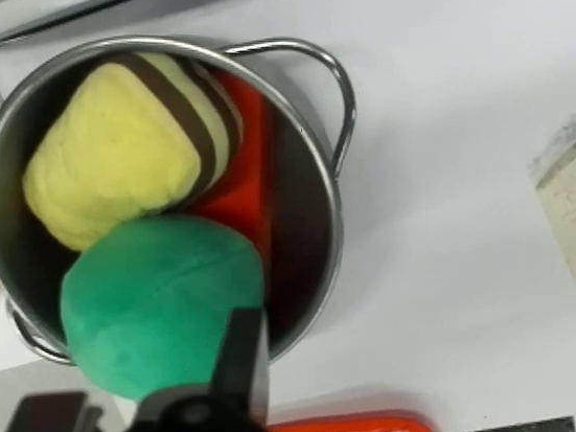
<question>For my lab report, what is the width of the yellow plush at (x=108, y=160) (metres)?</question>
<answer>0.047 metres</answer>
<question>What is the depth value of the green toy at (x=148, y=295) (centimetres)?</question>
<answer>22.9 centimetres</answer>
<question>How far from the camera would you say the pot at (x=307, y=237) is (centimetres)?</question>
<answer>27.3 centimetres</answer>
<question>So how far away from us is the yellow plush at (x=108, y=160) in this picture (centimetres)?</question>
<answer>23.4 centimetres</answer>
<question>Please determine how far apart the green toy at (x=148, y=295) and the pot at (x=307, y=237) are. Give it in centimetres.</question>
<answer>6.6 centimetres</answer>
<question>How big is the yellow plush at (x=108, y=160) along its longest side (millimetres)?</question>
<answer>79 millimetres</answer>
